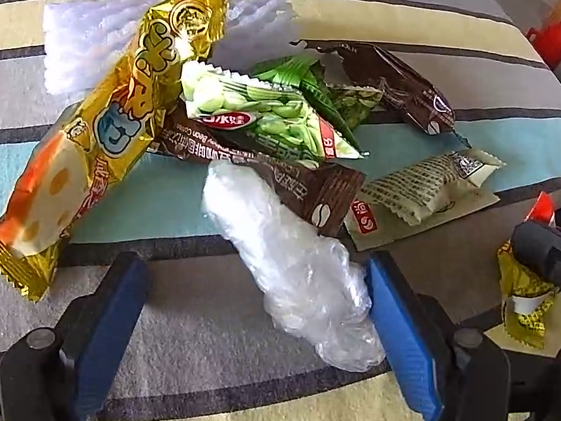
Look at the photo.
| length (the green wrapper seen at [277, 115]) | 6.3 cm |
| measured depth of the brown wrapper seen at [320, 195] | 12.8 cm |
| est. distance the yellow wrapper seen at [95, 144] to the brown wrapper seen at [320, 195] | 7.3 cm |
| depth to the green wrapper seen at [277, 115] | 12.6 cm |
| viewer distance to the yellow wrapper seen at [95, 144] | 11.8 cm |
